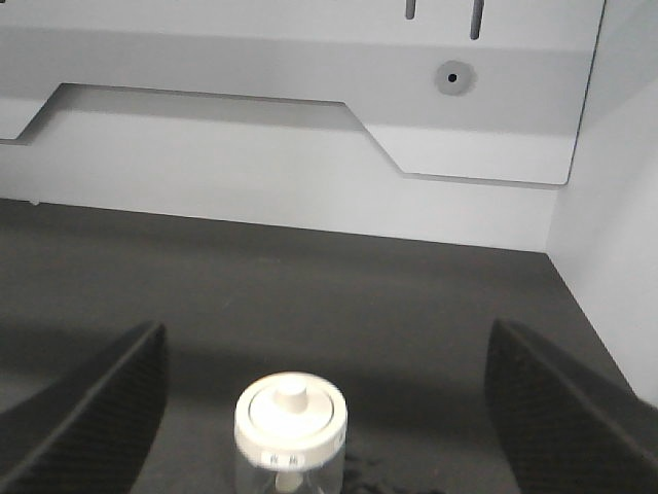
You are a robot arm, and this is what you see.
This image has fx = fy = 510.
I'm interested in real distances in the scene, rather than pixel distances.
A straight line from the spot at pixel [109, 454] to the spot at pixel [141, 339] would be 22 millimeters long.
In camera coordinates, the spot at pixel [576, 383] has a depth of 89 millimeters.
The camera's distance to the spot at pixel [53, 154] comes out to 990 millimeters.
